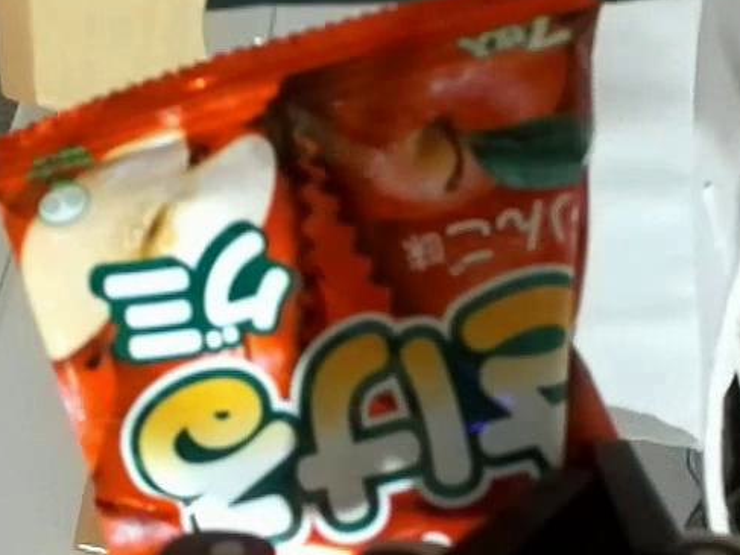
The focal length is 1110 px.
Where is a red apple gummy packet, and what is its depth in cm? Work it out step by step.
Position in the image: (295, 224)
Endpoints: (57, 375), (585, 229)
Apparent span = √((585 − 57)² + (375 − 229)²) = 548 px
Real span ≈ 7.3 cm
Depth = focal length × real span / apparent span = 1110 × 7.3 / 548 = 14.8 cm
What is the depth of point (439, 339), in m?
0.151
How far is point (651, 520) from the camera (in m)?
0.141
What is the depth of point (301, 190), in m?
0.143
